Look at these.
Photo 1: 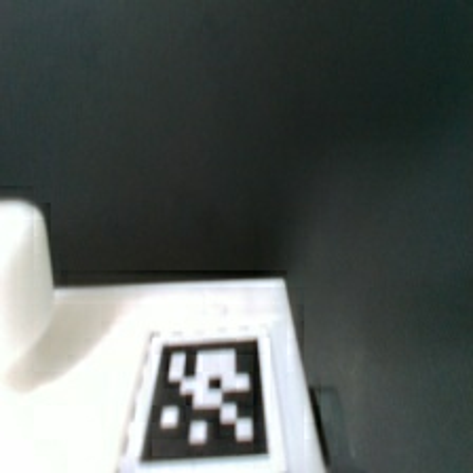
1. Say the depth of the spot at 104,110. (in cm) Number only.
9
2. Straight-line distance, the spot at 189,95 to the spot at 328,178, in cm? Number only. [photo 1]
4
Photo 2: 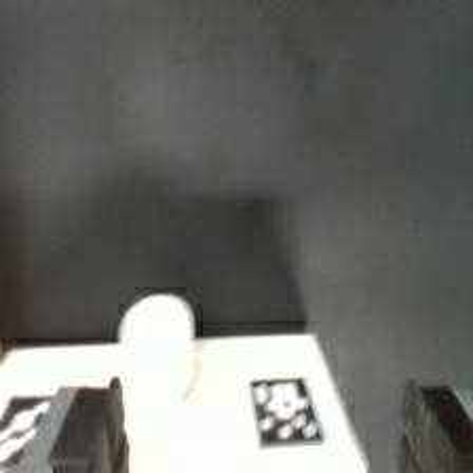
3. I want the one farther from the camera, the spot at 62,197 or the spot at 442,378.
spot at 442,378
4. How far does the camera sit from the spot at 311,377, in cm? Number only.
12
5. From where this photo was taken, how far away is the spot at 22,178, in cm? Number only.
11
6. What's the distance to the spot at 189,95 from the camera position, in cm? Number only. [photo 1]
10
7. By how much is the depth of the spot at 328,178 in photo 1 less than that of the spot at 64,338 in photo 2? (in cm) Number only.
2
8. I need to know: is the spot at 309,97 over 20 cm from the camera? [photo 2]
no
